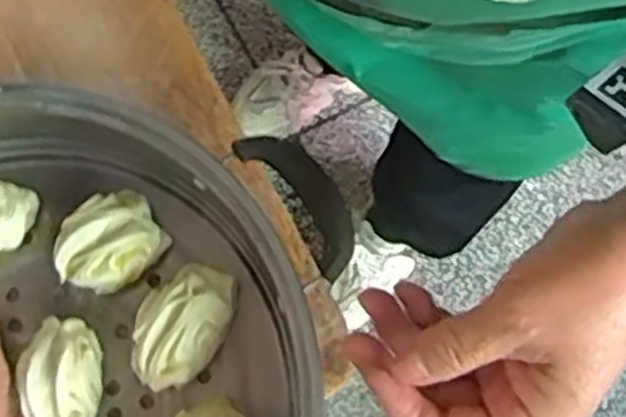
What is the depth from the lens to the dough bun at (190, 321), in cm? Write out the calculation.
Opposite edges: (184, 265), (184, 386)
Actual span parallel to the image plane ≈ 6.4 cm
Span in pixels = 386 - 265 = 121 px
Focal length ≈ 850 px
Distance from the camera = focal length * actual span / span in pixels = 850 * 6.4 / 121 = 45.0 cm
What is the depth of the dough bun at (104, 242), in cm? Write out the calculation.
Opposite edges: (57, 273), (153, 214)
Actual span parallel to the image plane ≈ 6.2 cm
Span in pixels = sqrt((153 - 57)^2 + (273 - 214)^2) = 113 px
Distance from the camera = focal length * actual span / span in pixels = 850 * 6.2 / 113 = 46.6 cm
